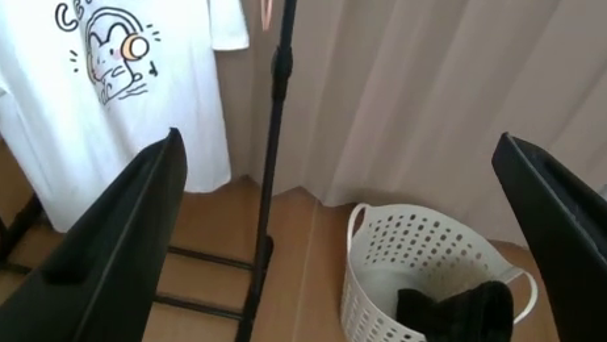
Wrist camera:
Query: What's the as-the-crow-flies distance from the spot at pixel (597,161) to the spot at pixel (502,337)? [meters] A rough figure will do.
Result: 0.8
Query: What's the as-the-crow-flies distance from the spot at pixel (301,230) to the spot at pixel (224,258)? [meters] A rough figure will do.
Result: 0.3
Query: What's the as-the-crow-flies distance from the spot at pixel (246,226) to the spot at pixel (480,119)? [meters] A rough figure will do.
Result: 0.9
